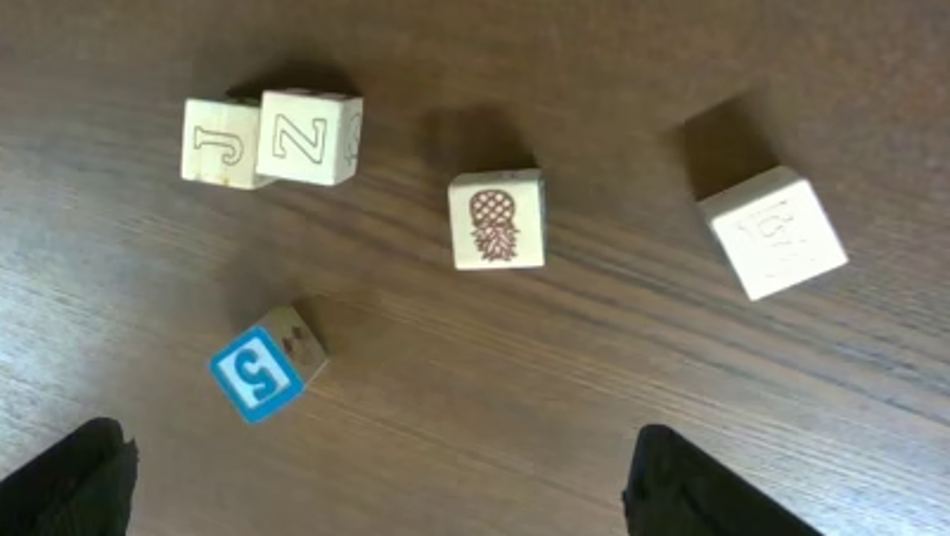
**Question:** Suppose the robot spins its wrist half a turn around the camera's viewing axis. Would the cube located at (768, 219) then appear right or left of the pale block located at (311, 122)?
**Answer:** left

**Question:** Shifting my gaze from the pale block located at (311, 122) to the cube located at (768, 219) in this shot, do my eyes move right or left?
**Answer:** right

